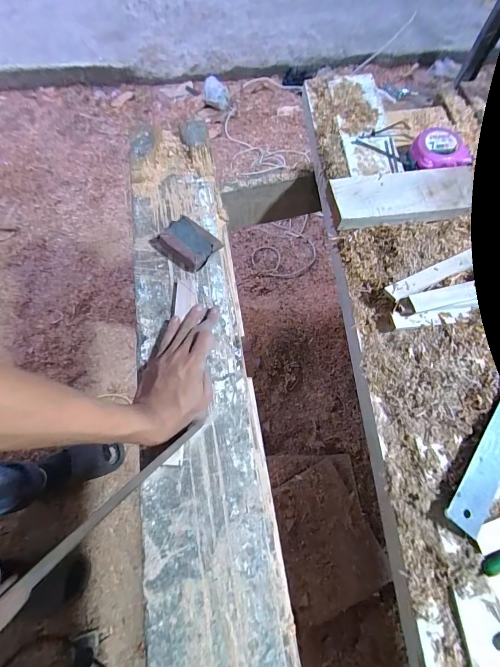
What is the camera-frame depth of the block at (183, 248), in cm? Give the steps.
Edges: (164, 228), (207, 261)
True span parallel to the image plane: about 7.5 cm
Span in pixels = sqrt((207 - 164)^2 + (261 - 228)^2) = 54 px
Focal length: about 320 px
Depth = focal length * true span / span in pixels = 320 * 7.5 / 54 = 44.4 cm
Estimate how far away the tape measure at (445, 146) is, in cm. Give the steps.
Edges: (409, 149), (470, 150)
True span parallel to the image plane: about 9.8 cm
Span in pixels = sqrt((470 - 409)^2 + (150 - 149)^2) = 61 px
Depth = focal length * true span / span in pixels = 320 * 9.8 / 61 = 51.4 cm
